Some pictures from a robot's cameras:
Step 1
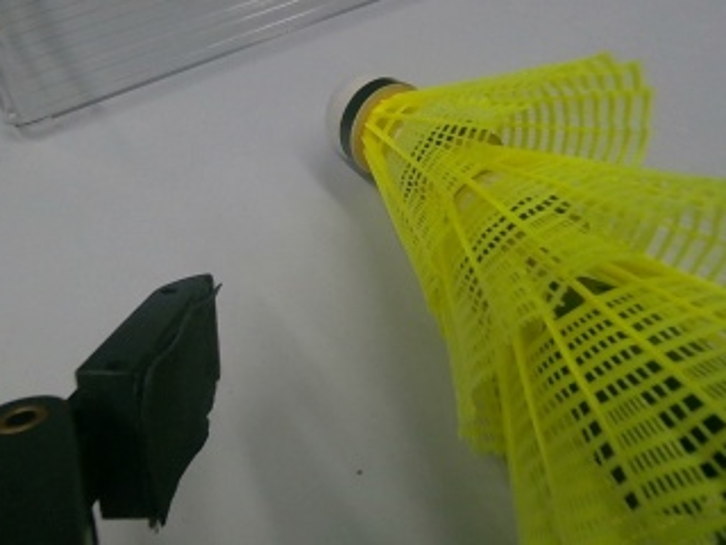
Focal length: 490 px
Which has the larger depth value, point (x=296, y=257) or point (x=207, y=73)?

Point (x=207, y=73) is further.

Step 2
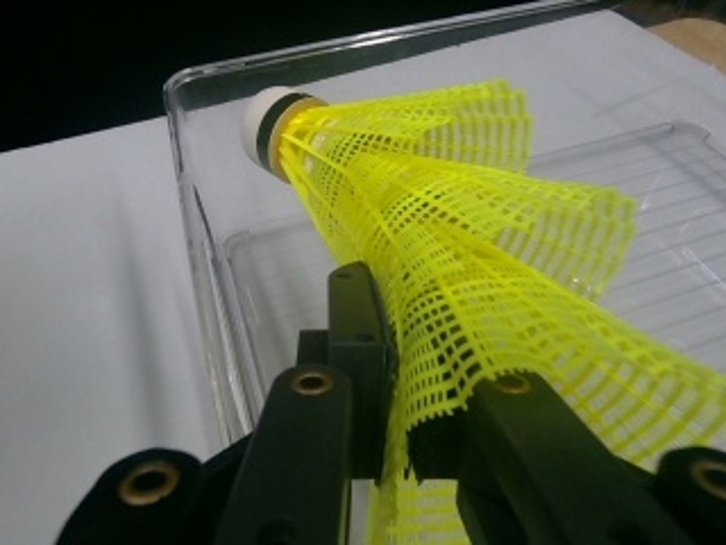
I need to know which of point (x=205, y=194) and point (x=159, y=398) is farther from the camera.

Looks like point (x=205, y=194).

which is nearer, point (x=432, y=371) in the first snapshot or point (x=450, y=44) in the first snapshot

That's point (x=432, y=371) in the first snapshot.

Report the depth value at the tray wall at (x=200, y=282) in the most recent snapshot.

19.5 centimetres, roughly.

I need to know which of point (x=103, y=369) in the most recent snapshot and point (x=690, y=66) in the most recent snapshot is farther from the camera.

The more distant is point (x=690, y=66) in the most recent snapshot.

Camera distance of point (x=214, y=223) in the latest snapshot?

21.9 centimetres.

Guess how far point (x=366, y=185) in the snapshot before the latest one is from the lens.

About 15.1 centimetres from the camera.

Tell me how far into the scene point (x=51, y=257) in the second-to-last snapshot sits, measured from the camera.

Maybe 13.5 centimetres.

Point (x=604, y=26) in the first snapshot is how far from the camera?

That's 19.9 centimetres.

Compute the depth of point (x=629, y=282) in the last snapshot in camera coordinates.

20.2 centimetres or so.

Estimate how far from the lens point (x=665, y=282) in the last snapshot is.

The depth is 20.2 centimetres.

